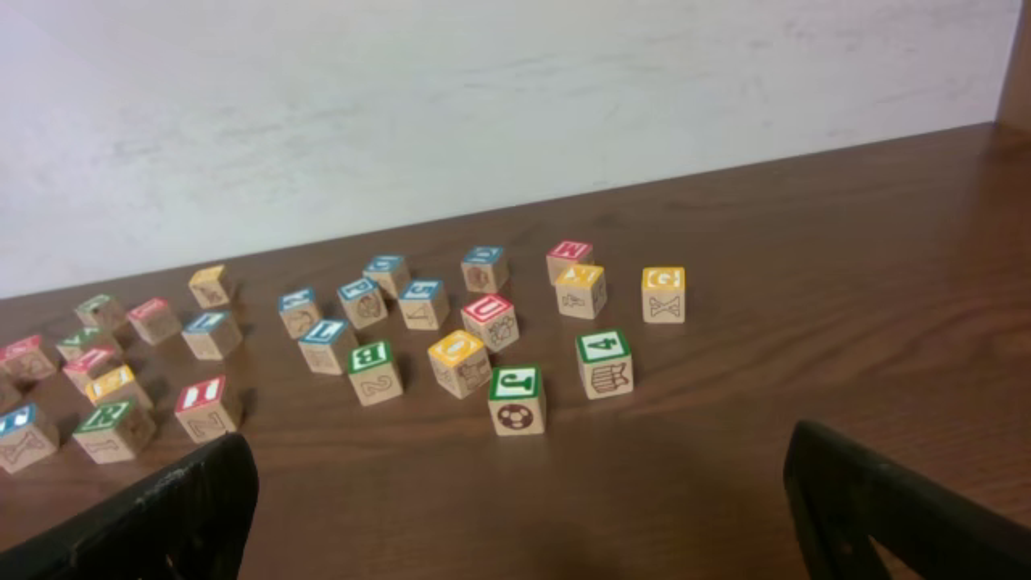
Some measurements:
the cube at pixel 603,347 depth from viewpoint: 13.0 in
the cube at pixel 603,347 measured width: 1.3 in
